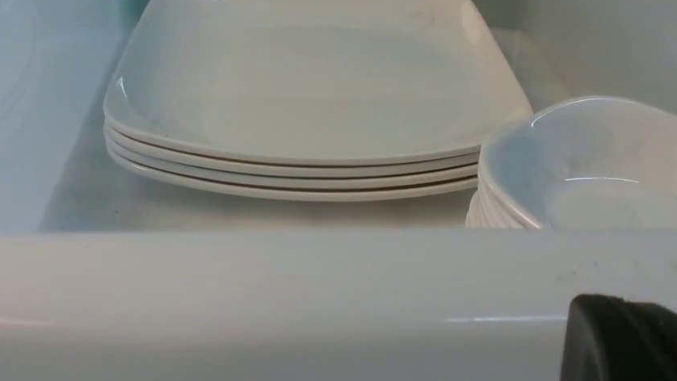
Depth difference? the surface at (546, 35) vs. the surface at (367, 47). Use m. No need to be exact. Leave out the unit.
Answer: 0.08
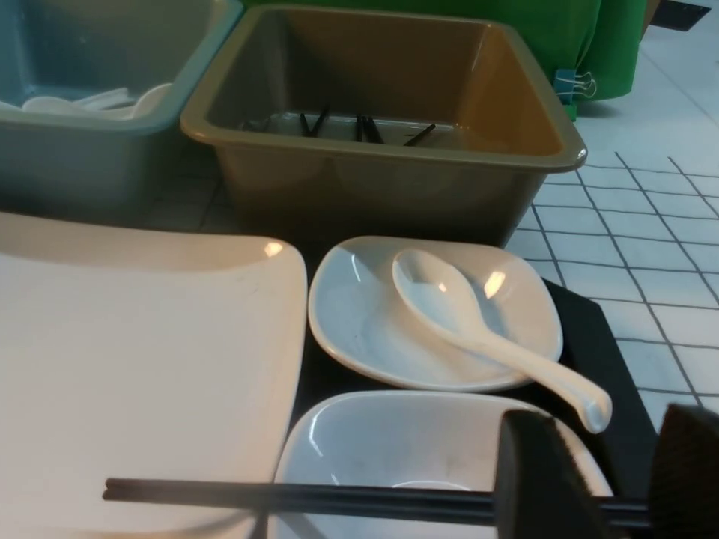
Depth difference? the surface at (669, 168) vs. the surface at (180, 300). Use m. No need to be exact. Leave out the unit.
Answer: 0.23
